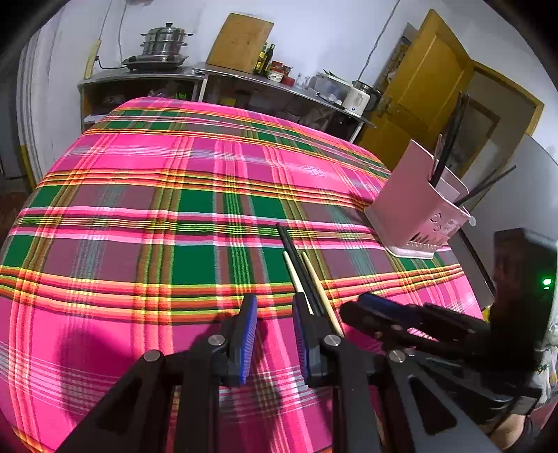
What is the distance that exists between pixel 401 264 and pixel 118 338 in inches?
12.72

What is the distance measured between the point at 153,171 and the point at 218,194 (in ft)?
0.278

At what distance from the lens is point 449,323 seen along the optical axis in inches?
4.78

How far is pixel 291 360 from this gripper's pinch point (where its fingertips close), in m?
0.051

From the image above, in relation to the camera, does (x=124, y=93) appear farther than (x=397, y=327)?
Yes

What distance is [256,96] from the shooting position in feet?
3.992

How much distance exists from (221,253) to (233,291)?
1.41 inches

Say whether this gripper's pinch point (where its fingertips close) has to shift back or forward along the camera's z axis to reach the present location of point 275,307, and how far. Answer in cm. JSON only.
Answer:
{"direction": "forward", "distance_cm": 3.3}

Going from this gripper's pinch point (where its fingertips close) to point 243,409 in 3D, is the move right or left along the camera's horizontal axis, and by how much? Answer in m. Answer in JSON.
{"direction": "left", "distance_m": 0.021}

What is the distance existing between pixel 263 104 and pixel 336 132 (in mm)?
620

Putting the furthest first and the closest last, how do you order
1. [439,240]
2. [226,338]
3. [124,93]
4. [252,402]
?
[124,93] → [439,240] → [252,402] → [226,338]

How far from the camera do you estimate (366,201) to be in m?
0.343

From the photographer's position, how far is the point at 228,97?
3.840 feet

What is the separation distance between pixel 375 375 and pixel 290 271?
5.16 inches

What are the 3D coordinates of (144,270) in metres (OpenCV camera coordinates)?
(-0.101, 0.020, 0.141)

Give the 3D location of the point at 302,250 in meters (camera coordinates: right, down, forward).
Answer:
(0.026, 0.007, 0.213)

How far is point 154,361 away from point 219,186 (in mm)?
203

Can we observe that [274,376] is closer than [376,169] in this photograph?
Yes

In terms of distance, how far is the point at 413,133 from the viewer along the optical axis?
137.6 centimetres

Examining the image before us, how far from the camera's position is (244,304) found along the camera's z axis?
10.9 centimetres

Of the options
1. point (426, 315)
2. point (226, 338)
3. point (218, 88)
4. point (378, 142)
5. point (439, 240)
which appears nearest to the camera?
point (226, 338)

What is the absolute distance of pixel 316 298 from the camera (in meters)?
0.180

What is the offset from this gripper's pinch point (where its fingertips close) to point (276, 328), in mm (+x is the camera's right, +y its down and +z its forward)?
(0, 29, 22)

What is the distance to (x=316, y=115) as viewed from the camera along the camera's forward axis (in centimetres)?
138.9

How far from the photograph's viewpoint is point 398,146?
1.475 metres

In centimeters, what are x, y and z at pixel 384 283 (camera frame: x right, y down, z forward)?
(12.4, 4.6, 22.4)

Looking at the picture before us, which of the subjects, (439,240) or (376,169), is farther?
(376,169)
